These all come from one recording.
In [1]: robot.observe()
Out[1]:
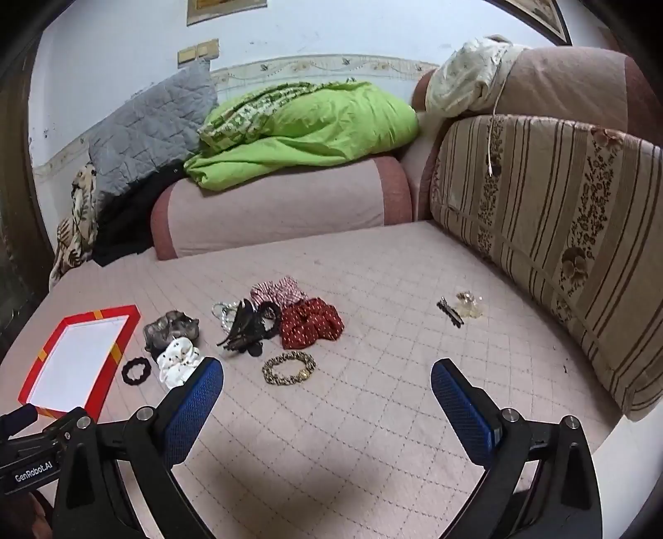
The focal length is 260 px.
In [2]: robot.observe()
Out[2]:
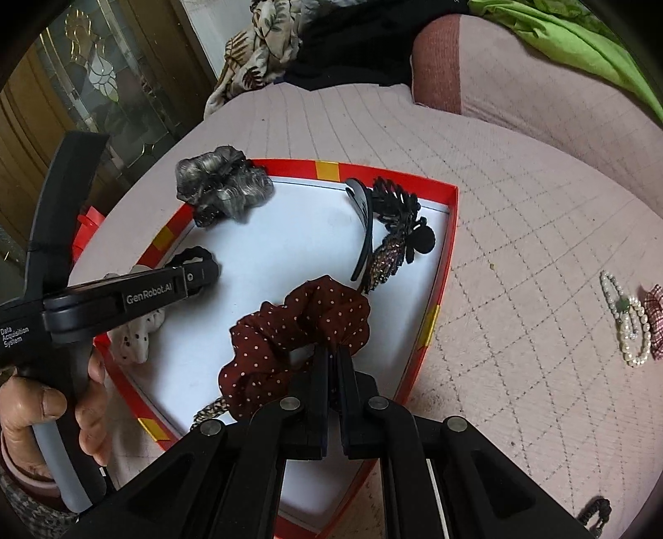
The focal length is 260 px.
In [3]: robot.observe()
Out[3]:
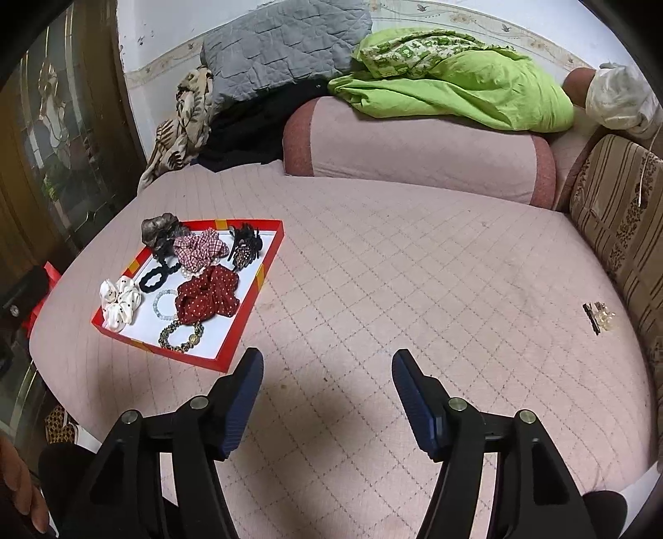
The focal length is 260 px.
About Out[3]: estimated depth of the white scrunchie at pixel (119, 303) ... 29 cm.
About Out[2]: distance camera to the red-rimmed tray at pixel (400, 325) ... 16 cm.
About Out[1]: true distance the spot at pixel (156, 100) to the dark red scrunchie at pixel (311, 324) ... 90 cm.
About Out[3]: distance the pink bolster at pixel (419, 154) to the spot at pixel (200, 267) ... 55 cm.
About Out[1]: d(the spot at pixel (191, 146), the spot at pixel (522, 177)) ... 90 cm.
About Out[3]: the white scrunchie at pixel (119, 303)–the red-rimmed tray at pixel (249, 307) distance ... 22 cm.
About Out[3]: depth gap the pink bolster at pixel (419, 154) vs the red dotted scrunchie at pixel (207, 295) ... 25 cm.
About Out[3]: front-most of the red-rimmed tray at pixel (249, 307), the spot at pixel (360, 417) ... The spot at pixel (360, 417).
